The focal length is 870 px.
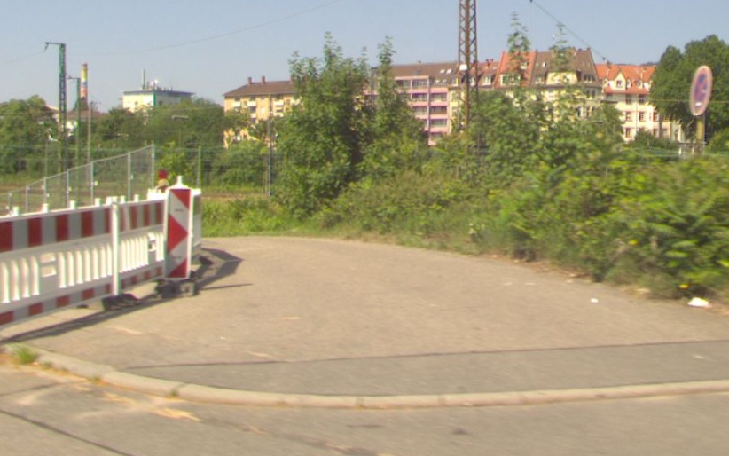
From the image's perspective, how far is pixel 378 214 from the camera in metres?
18.3

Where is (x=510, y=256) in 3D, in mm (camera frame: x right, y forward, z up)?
(2206, 13045, -419)

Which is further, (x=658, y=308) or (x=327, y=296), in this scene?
(x=327, y=296)

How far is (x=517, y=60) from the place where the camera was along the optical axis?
17515 millimetres

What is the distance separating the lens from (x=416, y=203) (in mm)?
18096

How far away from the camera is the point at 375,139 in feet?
79.5

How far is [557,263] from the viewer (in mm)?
11765

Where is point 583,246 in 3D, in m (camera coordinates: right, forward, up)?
(2.72, 10.60, -0.22)

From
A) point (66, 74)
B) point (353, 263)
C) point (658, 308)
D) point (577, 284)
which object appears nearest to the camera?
point (658, 308)

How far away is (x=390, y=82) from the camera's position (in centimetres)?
2447

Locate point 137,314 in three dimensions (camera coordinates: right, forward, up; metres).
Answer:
(-2.17, 8.85, -0.79)

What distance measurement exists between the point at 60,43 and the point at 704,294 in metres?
71.0

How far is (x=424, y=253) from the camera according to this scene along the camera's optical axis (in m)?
14.5

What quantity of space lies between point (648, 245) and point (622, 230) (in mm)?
1335

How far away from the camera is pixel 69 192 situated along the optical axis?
88.4 feet

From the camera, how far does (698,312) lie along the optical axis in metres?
8.18

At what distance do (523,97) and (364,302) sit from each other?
9.69 meters

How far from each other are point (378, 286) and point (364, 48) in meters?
15.5

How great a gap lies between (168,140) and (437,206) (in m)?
21.5

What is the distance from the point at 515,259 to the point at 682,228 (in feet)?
13.1

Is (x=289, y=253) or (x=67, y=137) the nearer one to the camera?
(x=289, y=253)

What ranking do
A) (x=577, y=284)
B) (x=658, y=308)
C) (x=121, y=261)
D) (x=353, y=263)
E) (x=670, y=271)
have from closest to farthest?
(x=658, y=308)
(x=670, y=271)
(x=121, y=261)
(x=577, y=284)
(x=353, y=263)

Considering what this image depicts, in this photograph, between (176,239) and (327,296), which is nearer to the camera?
(327,296)
